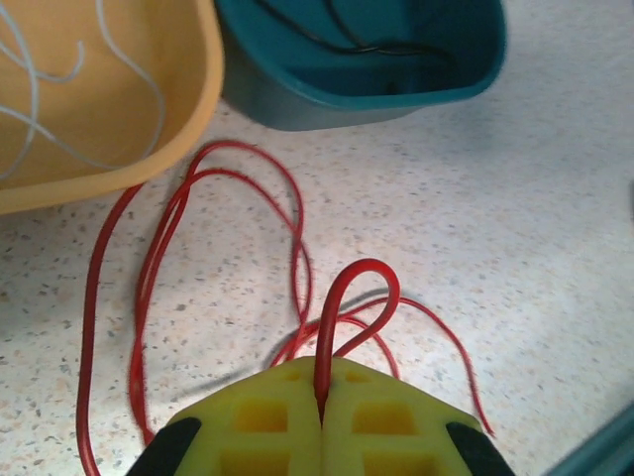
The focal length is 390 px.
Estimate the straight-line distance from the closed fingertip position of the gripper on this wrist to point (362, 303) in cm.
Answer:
13.5

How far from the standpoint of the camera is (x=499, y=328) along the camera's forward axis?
275mm

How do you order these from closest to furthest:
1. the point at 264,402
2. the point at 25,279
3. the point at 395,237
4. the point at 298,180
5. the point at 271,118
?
the point at 264,402 → the point at 25,279 → the point at 271,118 → the point at 298,180 → the point at 395,237

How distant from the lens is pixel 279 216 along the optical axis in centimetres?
20.8

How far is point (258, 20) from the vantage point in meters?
0.212

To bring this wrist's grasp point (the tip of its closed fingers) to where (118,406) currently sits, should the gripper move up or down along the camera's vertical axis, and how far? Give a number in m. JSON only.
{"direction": "down", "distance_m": 0.038}

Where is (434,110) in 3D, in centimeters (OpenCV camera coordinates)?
(8.3, -8.9, 27.1)

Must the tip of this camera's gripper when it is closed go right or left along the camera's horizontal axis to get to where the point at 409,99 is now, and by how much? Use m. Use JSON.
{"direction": "right", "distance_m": 0.040}

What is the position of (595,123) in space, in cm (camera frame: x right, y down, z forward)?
(26.8, -10.9, 36.6)

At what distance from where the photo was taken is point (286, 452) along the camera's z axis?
56 mm

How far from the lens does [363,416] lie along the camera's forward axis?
0.071m

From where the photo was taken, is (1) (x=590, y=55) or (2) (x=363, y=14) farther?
(1) (x=590, y=55)

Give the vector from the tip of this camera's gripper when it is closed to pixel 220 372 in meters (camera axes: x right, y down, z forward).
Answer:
(-0.048, 0.031, 0.092)

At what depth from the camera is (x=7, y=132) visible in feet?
0.507

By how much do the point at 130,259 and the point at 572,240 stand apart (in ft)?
1.117

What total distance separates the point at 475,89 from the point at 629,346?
31.2cm

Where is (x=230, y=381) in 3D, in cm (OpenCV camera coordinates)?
(-4.2, 7.0, 18.7)

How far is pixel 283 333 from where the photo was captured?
7.96 inches

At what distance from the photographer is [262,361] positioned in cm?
19.5

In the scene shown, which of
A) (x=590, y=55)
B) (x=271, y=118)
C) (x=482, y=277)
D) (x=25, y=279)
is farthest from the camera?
(x=590, y=55)

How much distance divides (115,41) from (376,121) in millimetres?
144

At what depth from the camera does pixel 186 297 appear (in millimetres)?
182

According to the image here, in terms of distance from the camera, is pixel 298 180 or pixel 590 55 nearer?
pixel 298 180

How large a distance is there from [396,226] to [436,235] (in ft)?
0.109

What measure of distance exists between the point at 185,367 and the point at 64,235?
78 millimetres

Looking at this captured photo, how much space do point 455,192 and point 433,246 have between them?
0.147ft

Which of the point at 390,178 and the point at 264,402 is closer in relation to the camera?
the point at 264,402
